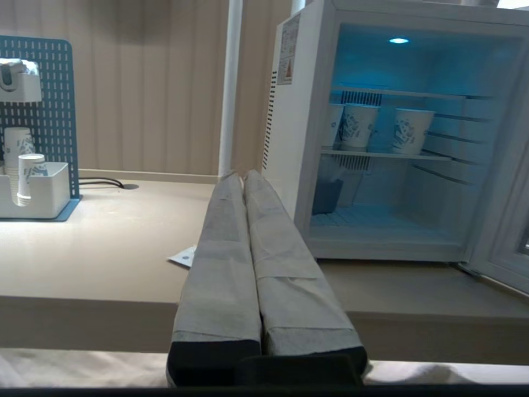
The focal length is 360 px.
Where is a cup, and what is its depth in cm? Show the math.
Location: (413, 119)
Endpoints: (410, 154), (415, 109)
Apparent size = √((415 - 410)² + (154 - 109)²) = 45 px
Actual size ≈ 8.9 cm
Depth = focal length · actual size / apparent size = 360 · 8.9 / 45 = 71.2 cm
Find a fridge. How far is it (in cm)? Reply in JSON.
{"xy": [452, 203], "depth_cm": 72.2}
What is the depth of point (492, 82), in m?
0.636
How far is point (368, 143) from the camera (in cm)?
81.9
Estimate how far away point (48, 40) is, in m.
0.832
